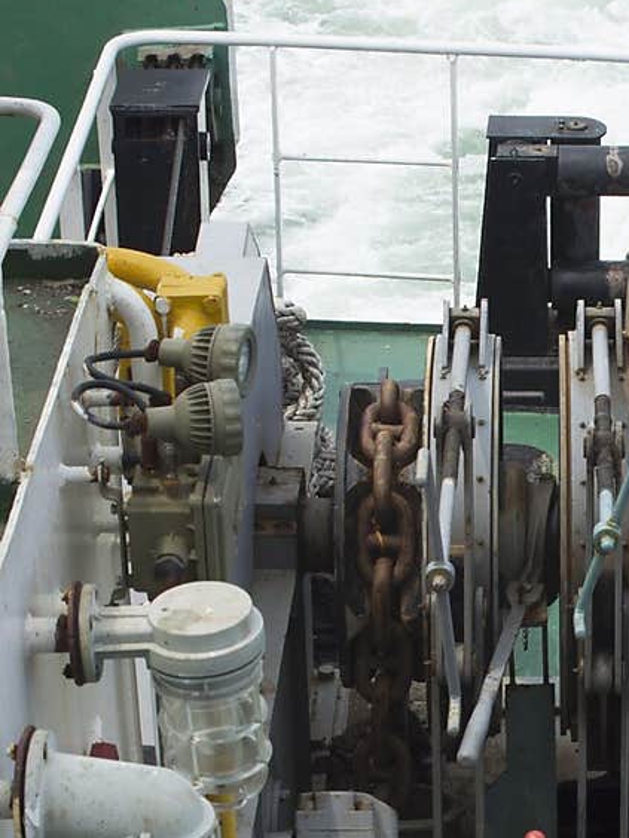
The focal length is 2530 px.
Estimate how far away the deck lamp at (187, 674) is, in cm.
221.1
